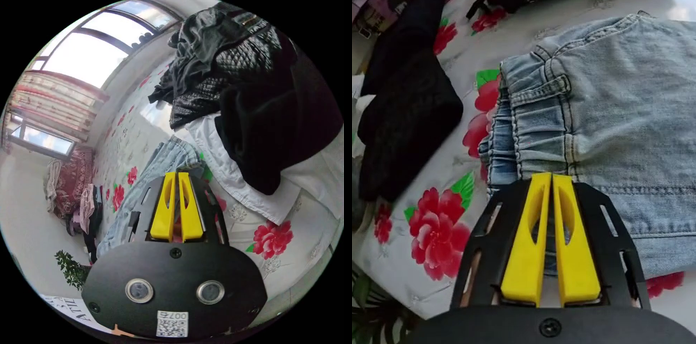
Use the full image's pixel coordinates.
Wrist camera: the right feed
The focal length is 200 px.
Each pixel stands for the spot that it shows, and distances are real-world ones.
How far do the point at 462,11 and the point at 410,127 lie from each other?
0.374 m

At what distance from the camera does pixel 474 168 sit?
0.264m

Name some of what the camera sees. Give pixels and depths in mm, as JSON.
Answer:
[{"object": "black garment", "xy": [406, 101], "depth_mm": 304}]

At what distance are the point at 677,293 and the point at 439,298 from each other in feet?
1.000

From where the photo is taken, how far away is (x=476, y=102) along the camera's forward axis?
28.7 cm

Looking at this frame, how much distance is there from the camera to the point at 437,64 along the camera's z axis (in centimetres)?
30.6

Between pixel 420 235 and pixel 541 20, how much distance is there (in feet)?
1.338

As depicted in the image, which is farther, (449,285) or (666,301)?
(449,285)

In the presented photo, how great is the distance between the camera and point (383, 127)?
0.321 m

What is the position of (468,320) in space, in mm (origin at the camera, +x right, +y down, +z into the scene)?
(-19, 44, 48)

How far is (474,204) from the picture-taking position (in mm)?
251

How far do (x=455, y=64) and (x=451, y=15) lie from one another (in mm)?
258

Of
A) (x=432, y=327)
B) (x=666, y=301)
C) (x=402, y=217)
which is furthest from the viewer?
(x=402, y=217)

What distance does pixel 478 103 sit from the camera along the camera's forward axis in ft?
0.935

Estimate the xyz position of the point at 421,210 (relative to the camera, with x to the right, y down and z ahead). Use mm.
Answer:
(-167, 61, 295)

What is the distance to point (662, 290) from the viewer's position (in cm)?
13.5

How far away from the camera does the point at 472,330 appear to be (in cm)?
4.6

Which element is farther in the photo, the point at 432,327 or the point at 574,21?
the point at 574,21
